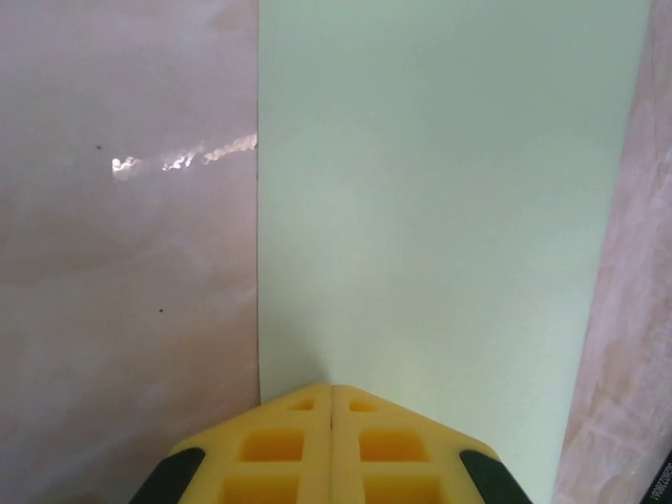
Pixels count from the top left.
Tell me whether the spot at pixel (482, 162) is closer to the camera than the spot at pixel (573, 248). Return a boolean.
True
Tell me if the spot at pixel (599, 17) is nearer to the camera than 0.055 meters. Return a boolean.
False
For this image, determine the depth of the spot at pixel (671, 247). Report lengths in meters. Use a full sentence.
The range from the camera to the spot at pixel (671, 247) is 0.241 meters.
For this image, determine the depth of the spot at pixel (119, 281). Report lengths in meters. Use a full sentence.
The picture puts the spot at pixel (119, 281) at a depth of 0.063 meters.
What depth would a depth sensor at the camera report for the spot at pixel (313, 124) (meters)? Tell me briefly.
The spot at pixel (313, 124) sits 0.077 meters from the camera.
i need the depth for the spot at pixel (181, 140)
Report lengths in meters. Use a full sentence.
The spot at pixel (181, 140) has a depth from the camera of 0.064 meters.
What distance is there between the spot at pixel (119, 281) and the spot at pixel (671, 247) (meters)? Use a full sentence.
The 3D distance between the spot at pixel (119, 281) and the spot at pixel (671, 247) comes to 0.294 meters.
